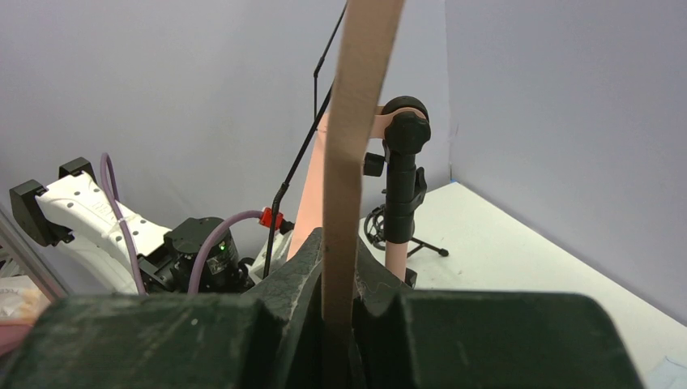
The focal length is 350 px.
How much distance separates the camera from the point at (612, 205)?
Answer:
62.9 cm
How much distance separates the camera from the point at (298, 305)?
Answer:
7.4 cm
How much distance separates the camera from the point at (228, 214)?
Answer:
86.1 cm
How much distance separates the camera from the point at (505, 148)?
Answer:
83.0 cm
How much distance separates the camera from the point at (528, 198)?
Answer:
81.6 cm
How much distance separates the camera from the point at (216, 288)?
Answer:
37.0 cm
